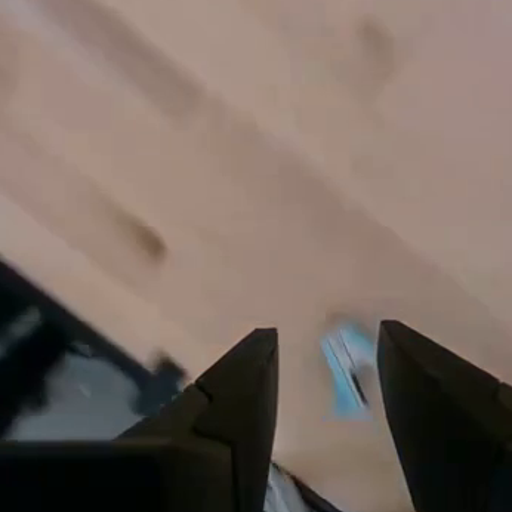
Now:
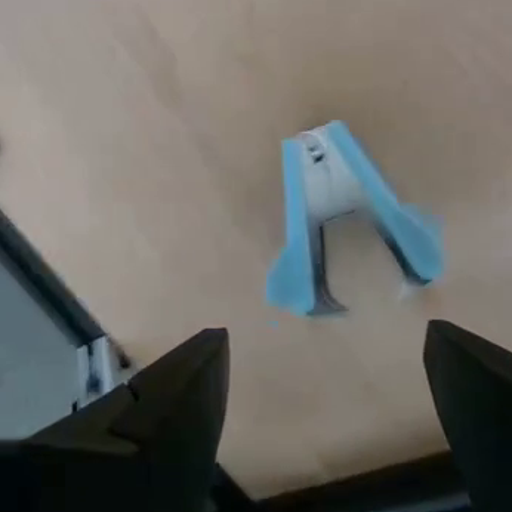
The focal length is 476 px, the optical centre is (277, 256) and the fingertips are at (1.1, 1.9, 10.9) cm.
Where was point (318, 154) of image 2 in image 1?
[338, 344]
